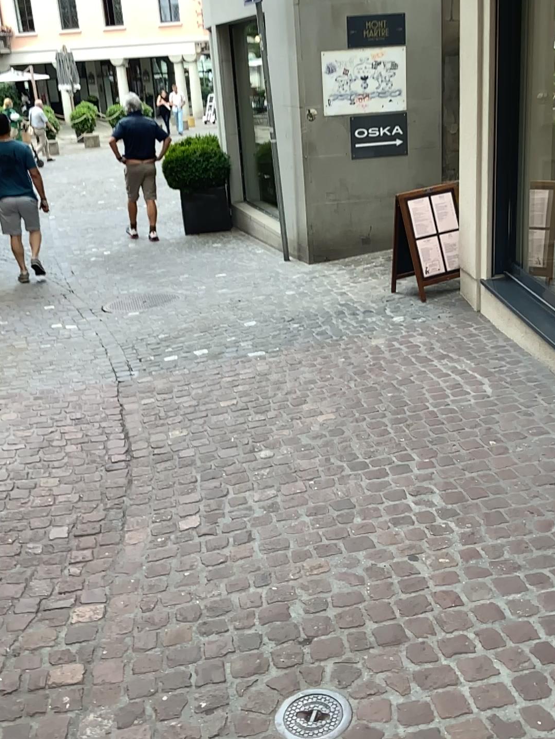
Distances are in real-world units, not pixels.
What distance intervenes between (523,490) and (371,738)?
1.43 m

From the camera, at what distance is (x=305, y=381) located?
4785 millimetres

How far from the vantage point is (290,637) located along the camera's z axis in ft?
8.49

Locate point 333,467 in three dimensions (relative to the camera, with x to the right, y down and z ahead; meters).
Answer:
(0.25, 0.43, 3.69)

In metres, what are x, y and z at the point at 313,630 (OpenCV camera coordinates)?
(0.11, 0.81, 2.61)

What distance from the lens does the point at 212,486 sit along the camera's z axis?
3.64 meters

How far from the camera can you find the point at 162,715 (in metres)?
2.33

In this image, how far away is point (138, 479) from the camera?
12.4 ft

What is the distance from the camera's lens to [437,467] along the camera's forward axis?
11.7ft

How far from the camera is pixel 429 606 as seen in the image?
2.63m

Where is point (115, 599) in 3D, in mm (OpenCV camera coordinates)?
(-549, 779, 2883)

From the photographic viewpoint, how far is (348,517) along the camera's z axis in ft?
10.6

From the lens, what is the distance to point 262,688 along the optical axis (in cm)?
239
